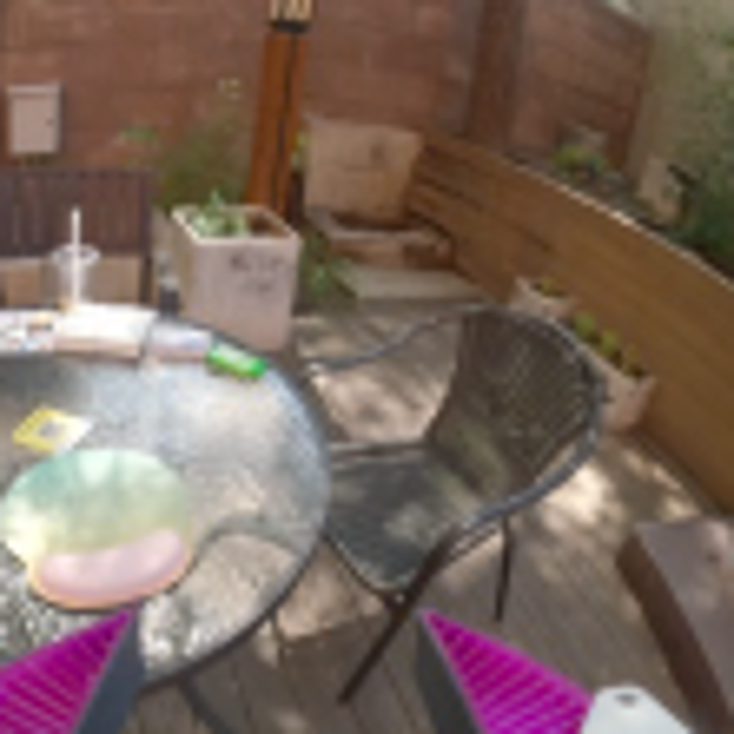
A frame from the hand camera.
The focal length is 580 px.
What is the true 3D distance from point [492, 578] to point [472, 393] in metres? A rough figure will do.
0.6 m
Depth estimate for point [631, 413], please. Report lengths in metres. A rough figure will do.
2.6 m
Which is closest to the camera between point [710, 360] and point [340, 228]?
Point [710, 360]
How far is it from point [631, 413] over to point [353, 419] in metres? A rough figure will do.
1.4 m
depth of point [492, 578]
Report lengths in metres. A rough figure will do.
1.6 m
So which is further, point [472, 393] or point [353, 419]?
Point [353, 419]
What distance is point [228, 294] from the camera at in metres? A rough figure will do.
2.2 m
